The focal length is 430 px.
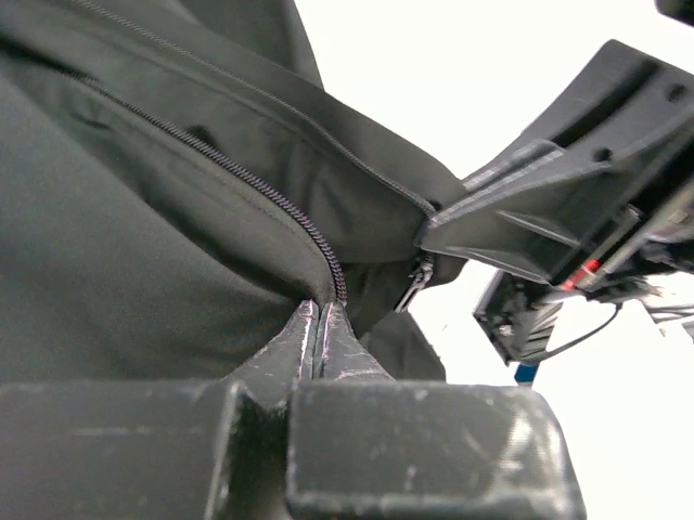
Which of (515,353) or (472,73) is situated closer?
(515,353)

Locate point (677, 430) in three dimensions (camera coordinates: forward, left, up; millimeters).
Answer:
(611, -490, -241)

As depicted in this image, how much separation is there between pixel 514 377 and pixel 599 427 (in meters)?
0.16

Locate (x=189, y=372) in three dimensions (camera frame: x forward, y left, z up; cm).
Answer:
(16.4, 5.8, -4.2)

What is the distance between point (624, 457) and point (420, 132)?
456 mm

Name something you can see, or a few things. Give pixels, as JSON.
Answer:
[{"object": "zipper teeth", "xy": [268, 193]}]

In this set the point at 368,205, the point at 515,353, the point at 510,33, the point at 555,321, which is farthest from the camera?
the point at 510,33

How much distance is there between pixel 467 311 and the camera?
0.42 metres

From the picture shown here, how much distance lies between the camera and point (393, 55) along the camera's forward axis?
0.47m

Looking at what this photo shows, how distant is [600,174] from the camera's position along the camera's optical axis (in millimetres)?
172

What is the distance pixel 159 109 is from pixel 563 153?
0.17m

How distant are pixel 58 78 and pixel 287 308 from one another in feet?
0.48

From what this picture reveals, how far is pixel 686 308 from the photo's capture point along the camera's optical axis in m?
0.65

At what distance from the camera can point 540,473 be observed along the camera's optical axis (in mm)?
30

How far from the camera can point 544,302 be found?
1.528ft

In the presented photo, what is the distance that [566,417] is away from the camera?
463 mm

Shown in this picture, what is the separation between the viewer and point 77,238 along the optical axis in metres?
0.17

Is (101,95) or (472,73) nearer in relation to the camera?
(101,95)
